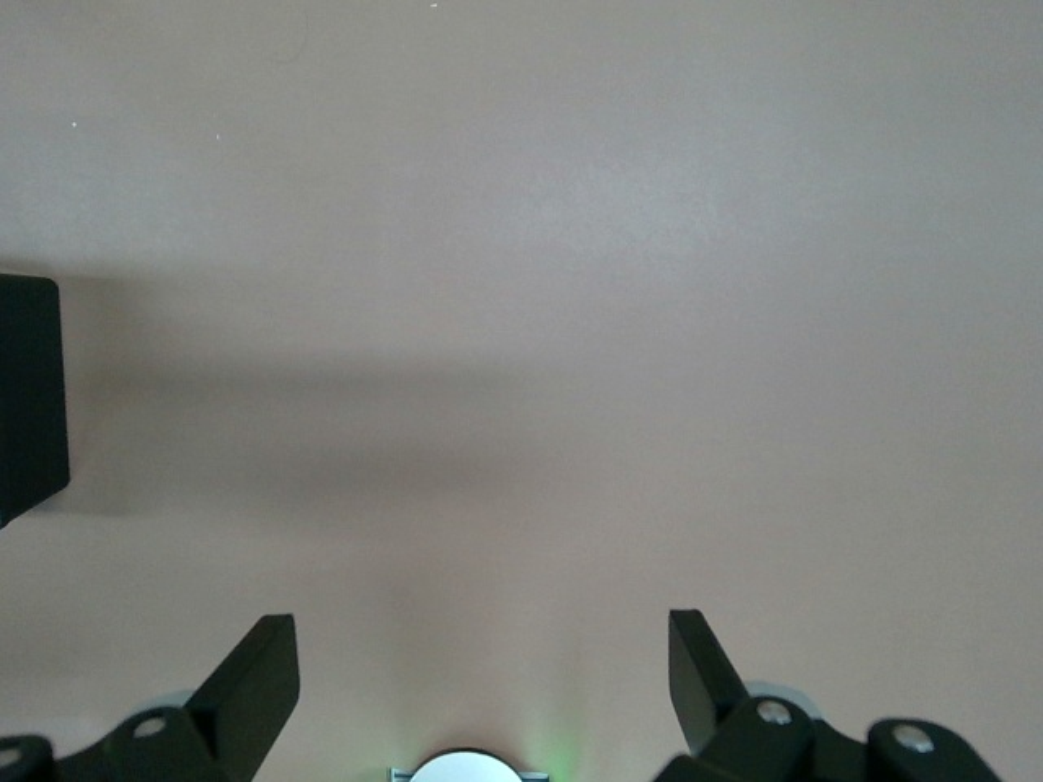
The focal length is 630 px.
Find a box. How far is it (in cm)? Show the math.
Position in the image: (25, 399)
Endpoints: (35, 277), (35, 505)
Span in pixels = 505 - 277 = 228 px
Real span ≈ 22.3 cm
Depth = focal length × real span / span in pixels = 630 × 22.3 / 228 = 61.6 cm
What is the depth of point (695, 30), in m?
0.581
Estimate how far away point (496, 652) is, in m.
0.702
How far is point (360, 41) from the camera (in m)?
0.590
